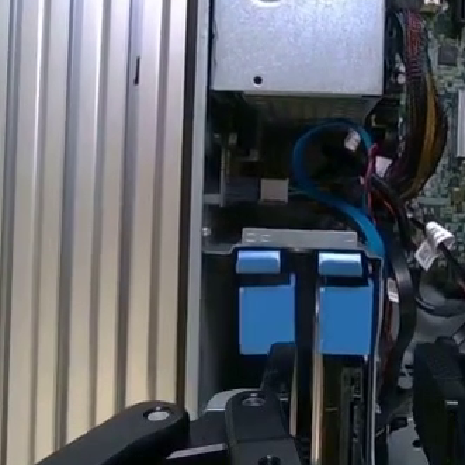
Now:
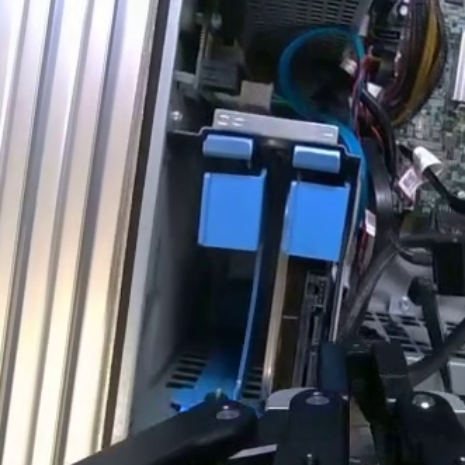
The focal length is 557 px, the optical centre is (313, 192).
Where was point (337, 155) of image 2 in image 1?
[359, 258]
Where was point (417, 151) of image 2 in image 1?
[430, 226]
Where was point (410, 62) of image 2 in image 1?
[414, 142]
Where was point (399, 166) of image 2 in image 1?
[413, 236]
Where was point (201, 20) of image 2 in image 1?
[219, 141]
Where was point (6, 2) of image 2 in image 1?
[25, 106]
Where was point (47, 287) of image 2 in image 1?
[90, 371]
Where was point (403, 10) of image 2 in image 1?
[400, 79]
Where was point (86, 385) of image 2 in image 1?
hidden
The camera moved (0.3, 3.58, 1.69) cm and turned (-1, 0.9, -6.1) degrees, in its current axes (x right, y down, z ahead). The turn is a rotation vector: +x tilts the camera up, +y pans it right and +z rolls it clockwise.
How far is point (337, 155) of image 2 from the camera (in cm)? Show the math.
Match in image 1: (359, 258)
Lens distortion: small
Without the rotation = (359, 258) rotated by (1, -0.9, 6.1) degrees = (343, 252)
Shift in y = 252 − 155 = 97 px
Pixels from centre = 252 − 192 = 60 px
Depth = (focal length × move down − pixels from centre × move ahead) ÷ shift = (557 × 3.58 − 60 × 1.69) ÷ 97 = (1994.06 − 101.4) ÷ 97 = 1892.66 ÷ 97 = 19.5 cm
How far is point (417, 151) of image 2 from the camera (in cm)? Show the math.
Match in image 1: (430, 226)
Lens distortion: small
Without the rotation = (430, 226) rotated by (1, -0.9, 6.1) degrees = (417, 228)
Shift in y = 228 − 151 = 77 px
Pixels from centre = 228 − 192 = 36 px
Depth = (focal length × move down − pixels from centre × move ahead) ÷ shift = (557 × 3.58 − 36 × 1.69) ÷ 77 = (1994.06 − 60.84) ÷ 77 = 1933.22 ÷ 77 = 25.1 cm
